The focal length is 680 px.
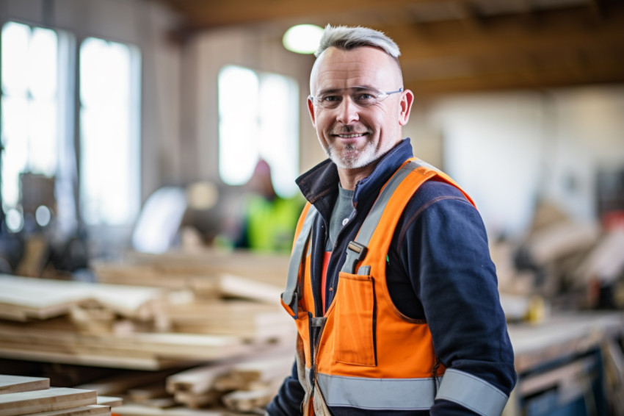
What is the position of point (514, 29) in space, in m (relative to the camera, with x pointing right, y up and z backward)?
(3.67, 3.23, -12.38)

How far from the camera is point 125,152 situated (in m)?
11.8

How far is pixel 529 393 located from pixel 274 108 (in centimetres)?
1197

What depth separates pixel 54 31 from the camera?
10.4 meters

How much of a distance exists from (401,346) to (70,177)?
963 centimetres

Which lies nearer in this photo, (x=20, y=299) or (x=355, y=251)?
(x=355, y=251)

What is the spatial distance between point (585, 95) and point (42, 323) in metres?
20.0

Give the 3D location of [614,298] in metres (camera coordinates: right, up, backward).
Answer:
(3.19, -0.95, -7.22)

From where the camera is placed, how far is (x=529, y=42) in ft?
40.1

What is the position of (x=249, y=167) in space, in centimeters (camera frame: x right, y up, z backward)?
(-135, 87, -1490)

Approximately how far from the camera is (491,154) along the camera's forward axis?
2189 cm

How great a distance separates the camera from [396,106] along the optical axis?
1.95 m

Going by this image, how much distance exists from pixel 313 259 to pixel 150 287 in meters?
2.75

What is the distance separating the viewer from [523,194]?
2145cm

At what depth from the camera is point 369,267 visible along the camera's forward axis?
5.78 ft

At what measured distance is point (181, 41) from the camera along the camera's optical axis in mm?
12562

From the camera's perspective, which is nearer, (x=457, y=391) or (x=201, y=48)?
(x=457, y=391)

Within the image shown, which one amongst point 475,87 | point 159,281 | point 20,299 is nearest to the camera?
point 20,299

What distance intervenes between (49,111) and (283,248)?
17.1 ft

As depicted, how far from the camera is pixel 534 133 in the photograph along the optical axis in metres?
21.2

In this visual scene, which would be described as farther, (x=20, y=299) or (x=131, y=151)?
(x=131, y=151)

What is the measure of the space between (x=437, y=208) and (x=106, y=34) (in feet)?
34.8

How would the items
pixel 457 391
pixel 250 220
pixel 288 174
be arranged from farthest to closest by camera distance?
pixel 288 174, pixel 250 220, pixel 457 391
